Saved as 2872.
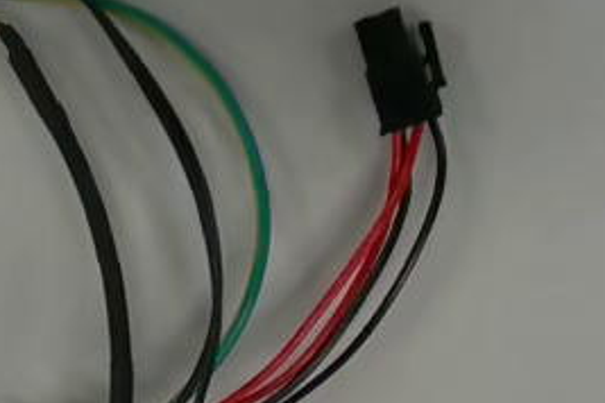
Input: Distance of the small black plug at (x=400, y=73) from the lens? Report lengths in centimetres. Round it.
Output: 18
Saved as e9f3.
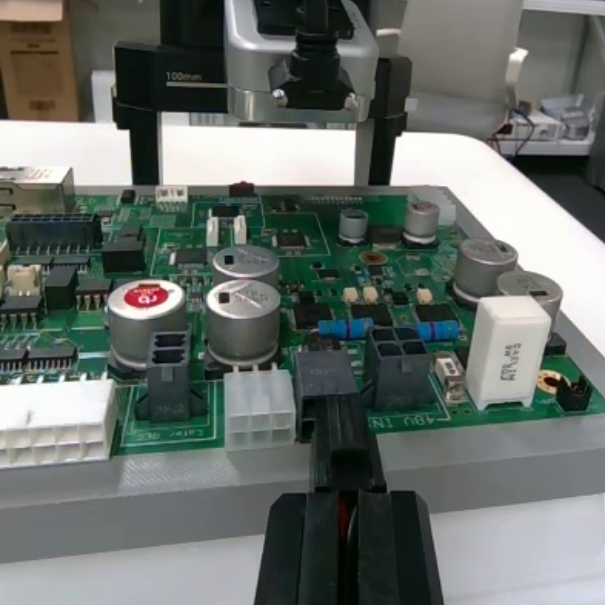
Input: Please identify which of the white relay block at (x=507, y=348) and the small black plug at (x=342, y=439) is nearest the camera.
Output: small black plug
